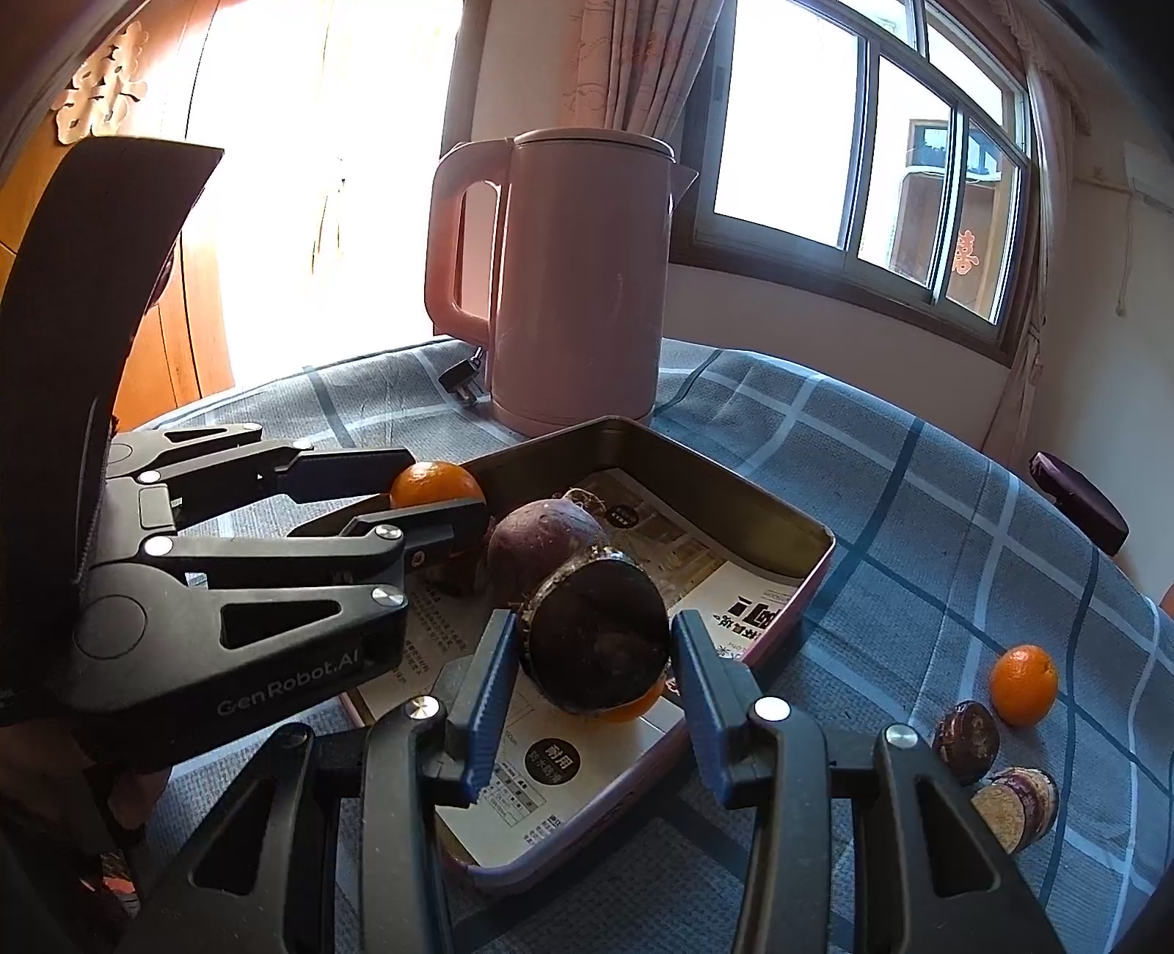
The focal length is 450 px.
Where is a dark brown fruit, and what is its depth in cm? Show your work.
Location: (540, 534)
Edge pixels: (488, 577), (583, 510)
Size in the image = √((583 − 488)² + (577 − 510)²) = 116 px
Physical size ≈ 4.6 cm
Depth = focal length × physical size / size in the image = 450 × 4.6 / 116 = 17.8 cm
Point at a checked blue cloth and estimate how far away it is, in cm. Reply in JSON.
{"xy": [955, 564], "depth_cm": 24.5}
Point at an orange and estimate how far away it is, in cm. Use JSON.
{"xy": [430, 481], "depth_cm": 15.5}
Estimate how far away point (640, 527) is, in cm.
25.1
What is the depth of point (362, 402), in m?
0.328
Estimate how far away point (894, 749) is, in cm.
5.9
